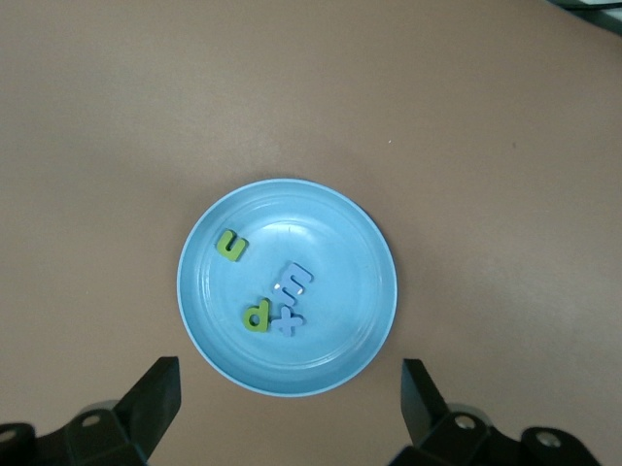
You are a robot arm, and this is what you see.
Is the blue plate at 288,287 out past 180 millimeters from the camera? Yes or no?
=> Yes
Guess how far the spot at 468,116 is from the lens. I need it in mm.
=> ~337 millimeters
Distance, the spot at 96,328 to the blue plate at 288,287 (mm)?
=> ~206 millimeters
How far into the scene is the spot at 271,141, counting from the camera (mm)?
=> ~352 millimeters
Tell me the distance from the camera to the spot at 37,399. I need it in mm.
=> ~395 millimeters
